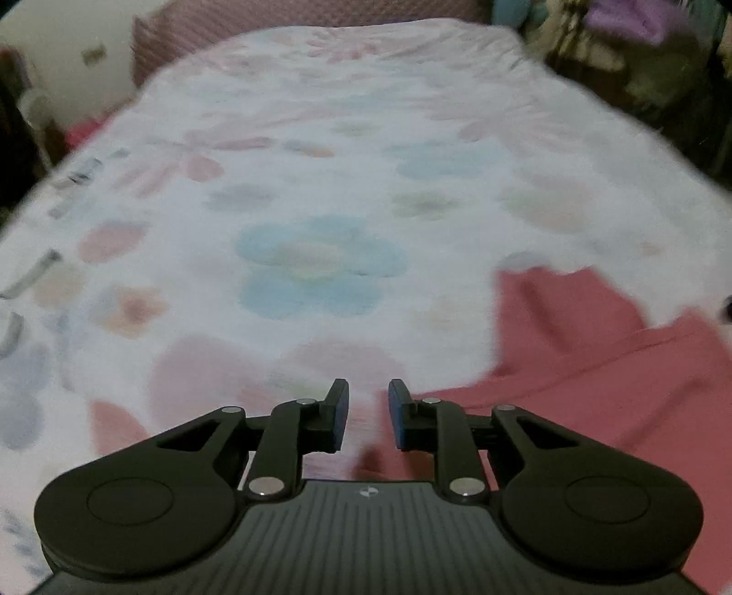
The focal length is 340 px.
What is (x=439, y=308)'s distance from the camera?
0.29 metres

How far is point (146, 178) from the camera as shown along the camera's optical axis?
1.558 feet

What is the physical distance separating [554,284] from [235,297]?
0.29m

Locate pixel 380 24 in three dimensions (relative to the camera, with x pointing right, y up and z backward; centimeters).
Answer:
(6.4, 134.3, -123.3)

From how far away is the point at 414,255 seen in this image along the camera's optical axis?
329 mm

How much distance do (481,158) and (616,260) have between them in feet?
0.83

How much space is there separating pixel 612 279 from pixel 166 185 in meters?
0.62

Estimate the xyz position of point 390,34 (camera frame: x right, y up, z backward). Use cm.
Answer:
(9.3, 111.3, -108.5)

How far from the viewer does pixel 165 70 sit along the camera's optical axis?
1.06 meters

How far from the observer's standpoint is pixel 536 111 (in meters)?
0.66

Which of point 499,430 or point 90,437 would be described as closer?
point 499,430

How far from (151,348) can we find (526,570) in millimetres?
288

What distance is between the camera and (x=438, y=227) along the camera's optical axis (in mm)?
354

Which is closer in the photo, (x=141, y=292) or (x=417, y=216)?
(x=141, y=292)

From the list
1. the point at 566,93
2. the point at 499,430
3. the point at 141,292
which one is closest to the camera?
the point at 499,430

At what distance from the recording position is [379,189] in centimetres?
40.8

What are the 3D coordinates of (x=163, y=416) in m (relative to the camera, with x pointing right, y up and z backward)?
(-0.137, -0.075, -0.193)

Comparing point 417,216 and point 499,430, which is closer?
point 499,430

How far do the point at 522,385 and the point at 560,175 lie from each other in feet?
1.27

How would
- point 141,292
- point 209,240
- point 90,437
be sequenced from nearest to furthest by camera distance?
1. point 90,437
2. point 141,292
3. point 209,240

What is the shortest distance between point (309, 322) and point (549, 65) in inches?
71.04

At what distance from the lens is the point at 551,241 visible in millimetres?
337

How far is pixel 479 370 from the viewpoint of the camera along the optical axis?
244 mm
